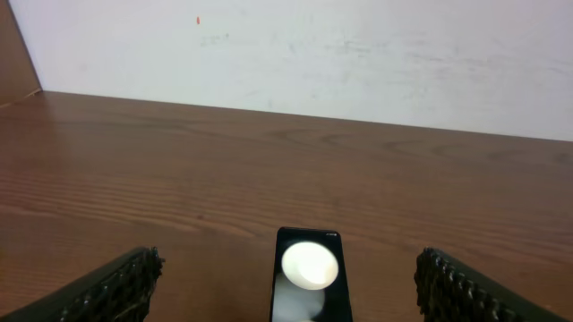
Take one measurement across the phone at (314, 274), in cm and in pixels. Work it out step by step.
Physical size ~ 6.9 cm
Endpoints: (273, 274), (345, 274)
Size in pixels = 345 - 273 = 72 px
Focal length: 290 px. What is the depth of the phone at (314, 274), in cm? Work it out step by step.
Depth = focal length * physical size / size in pixels = 290 * 6.9 / 72 = 27.8 cm
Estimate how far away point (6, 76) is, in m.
0.549
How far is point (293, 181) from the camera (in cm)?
41.4
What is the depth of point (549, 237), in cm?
35.7
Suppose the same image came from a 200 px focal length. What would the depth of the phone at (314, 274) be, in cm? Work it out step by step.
Depth = focal length * physical size / size in pixels = 200 * 6.9 / 72 = 19.2 cm
